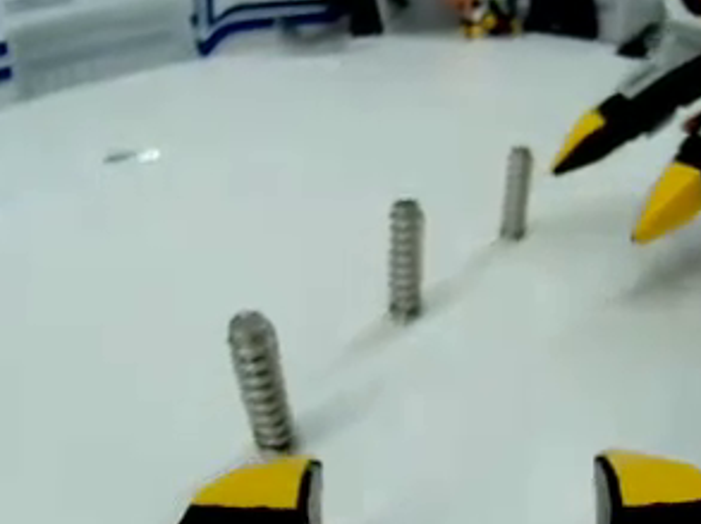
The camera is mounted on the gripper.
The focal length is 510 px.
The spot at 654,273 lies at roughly 26cm from the camera.
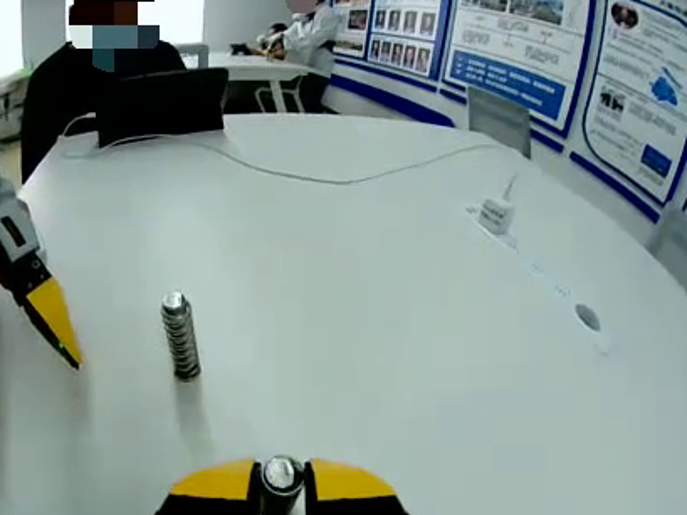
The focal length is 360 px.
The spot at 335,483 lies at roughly 9cm from the camera.
